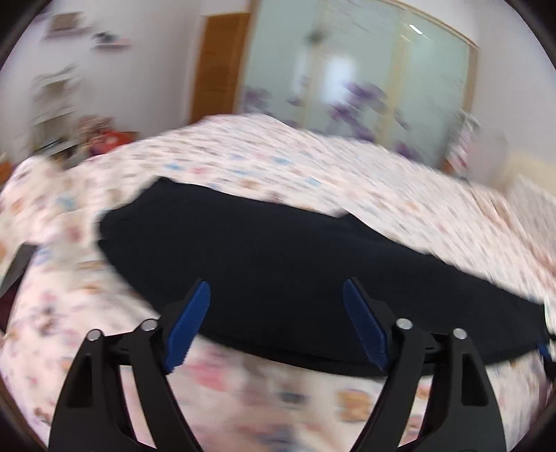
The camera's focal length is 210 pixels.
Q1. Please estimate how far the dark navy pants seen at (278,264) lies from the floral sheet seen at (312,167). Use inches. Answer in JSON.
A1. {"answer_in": 16.8}

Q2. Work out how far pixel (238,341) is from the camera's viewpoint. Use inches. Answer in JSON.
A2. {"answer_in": 6.2}

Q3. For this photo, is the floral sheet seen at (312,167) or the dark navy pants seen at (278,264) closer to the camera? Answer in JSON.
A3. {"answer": "dark navy pants"}

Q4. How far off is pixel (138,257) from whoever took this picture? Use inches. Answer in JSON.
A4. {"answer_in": 7.9}

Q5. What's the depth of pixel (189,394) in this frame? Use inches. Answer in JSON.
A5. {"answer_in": 4.3}

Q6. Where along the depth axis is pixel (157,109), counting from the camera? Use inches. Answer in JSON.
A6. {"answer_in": 83.4}

